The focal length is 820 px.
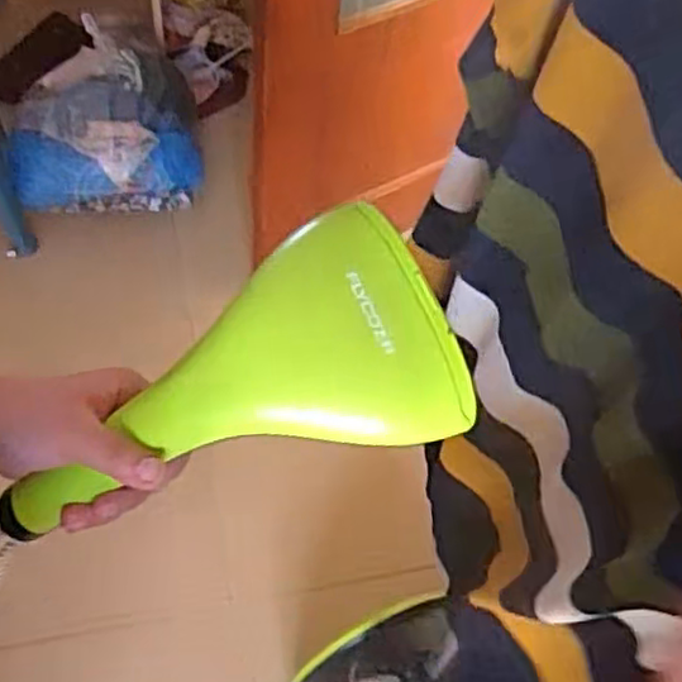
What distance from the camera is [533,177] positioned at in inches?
19.16

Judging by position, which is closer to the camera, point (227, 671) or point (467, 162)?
point (467, 162)

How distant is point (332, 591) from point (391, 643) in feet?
1.05

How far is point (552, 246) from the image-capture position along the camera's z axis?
48.7 centimetres

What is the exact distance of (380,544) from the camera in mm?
1456

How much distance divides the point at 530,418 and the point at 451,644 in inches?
25.40

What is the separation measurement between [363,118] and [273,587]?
36.17 inches

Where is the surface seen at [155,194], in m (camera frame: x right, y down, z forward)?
(-0.421, -0.328, 1.777)

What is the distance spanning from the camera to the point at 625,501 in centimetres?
43.8

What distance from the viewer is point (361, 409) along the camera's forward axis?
39.1 cm

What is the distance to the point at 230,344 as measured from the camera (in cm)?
39.7

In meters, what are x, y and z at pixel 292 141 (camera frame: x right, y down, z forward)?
(-0.111, -0.431, 1.745)

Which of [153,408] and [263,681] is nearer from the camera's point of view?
[153,408]

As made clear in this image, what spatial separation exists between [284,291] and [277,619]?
111.5 cm

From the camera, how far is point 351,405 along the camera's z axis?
1.282ft

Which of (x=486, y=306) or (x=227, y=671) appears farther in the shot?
(x=227, y=671)

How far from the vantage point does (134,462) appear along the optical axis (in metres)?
0.39

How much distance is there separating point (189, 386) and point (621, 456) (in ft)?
0.74

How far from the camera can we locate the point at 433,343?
39.8cm

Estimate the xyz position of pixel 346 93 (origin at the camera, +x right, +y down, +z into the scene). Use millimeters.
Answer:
(2, -491, 1610)

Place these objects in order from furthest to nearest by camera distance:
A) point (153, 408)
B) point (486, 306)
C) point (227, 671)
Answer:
1. point (227, 671)
2. point (486, 306)
3. point (153, 408)

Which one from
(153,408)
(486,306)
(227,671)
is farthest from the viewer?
(227,671)

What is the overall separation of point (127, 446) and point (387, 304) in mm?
145
